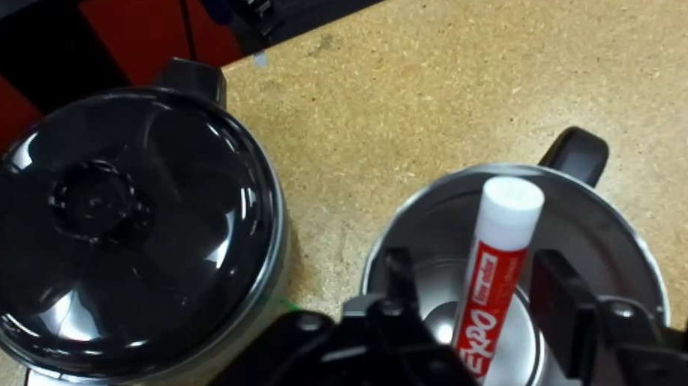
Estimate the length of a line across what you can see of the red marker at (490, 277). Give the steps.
Real size ≈ 1.7 cm
Edges: (466, 270), (516, 285)
Apparent size = √((516 - 466)² + (285 - 270)²) = 52 px
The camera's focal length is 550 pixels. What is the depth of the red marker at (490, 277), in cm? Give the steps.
Depth = focal length × real size / apparent size = 550 × 1.7 / 52 = 18.0 cm
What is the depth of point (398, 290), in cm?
13.8
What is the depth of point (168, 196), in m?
0.205
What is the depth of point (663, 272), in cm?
27.7
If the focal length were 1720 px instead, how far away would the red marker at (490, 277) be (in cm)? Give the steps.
Depth = focal length × real size / apparent size = 1720 × 1.7 / 52 = 56.2 cm
